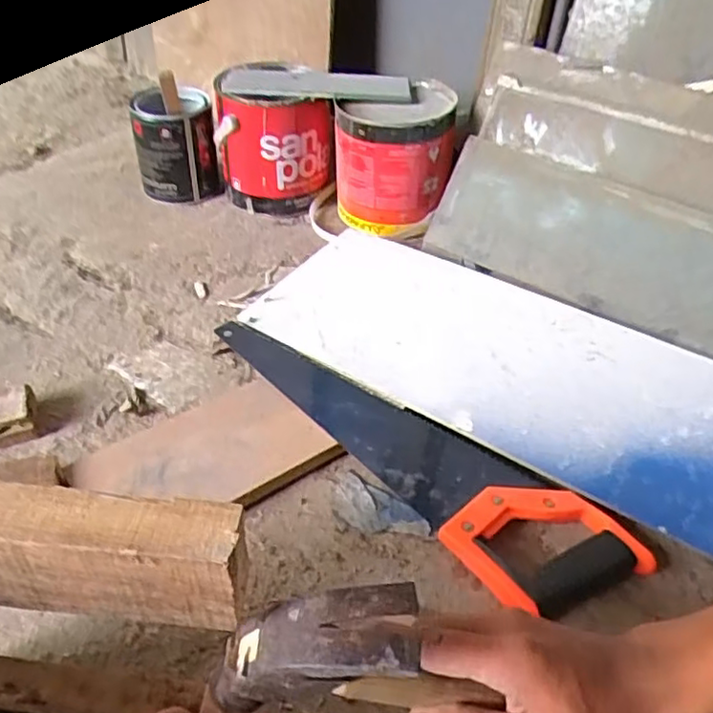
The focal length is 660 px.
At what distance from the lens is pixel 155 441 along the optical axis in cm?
57.4

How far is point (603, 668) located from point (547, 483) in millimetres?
259

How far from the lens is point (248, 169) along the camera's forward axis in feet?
2.768

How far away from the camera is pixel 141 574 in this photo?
0.272m

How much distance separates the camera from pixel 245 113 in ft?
2.589

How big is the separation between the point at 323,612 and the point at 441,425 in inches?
13.39

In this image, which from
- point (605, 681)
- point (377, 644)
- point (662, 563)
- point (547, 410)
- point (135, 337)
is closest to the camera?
point (377, 644)

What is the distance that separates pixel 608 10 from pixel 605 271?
32.5 centimetres

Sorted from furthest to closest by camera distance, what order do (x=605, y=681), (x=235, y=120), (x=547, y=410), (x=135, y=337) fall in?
1. (x=235, y=120)
2. (x=135, y=337)
3. (x=547, y=410)
4. (x=605, y=681)

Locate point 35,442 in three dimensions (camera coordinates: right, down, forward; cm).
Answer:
(-28.4, 7.6, 58.8)

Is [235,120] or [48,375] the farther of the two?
[235,120]

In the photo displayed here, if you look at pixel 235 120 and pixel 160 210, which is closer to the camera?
pixel 235 120

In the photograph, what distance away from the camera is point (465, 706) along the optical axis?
32.9 cm

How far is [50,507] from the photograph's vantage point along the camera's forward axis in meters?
0.279

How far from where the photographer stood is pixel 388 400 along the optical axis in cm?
62.7

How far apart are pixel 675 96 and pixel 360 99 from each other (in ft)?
1.163

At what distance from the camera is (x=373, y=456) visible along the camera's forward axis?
0.578 meters

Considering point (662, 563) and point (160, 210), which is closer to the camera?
point (662, 563)

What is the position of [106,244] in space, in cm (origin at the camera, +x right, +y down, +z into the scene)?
(-31.1, -14.0, 82.6)

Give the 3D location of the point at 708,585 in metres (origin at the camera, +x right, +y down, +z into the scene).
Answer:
(0.278, 0.181, 0.524)

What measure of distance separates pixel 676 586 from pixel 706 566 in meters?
0.031

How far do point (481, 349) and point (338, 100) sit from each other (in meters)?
0.348

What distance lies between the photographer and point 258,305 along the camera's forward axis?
0.706 m
